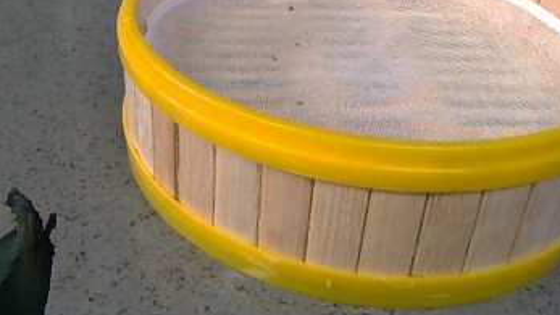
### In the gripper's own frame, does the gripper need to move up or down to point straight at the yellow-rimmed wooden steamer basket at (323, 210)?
down

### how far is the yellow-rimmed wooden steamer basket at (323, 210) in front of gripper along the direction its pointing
approx. 0.083 meters

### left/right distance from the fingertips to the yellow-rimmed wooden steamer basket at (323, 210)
0.013 meters right

